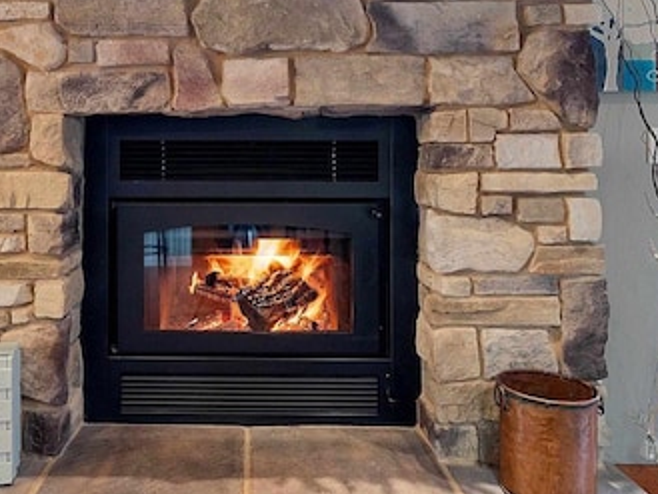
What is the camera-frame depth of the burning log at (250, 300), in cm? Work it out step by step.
Edge pixels: (192, 294), (314, 287)
Real size across the view ~ 37.8 cm
Size in the image = sqrt((314 - 192)**2 + (294 - 287)**2) = 122 px
Focal length ~ 690 px
Distance = focal length * real size / size in the image = 690 * 37.8 / 122 = 213.8 cm
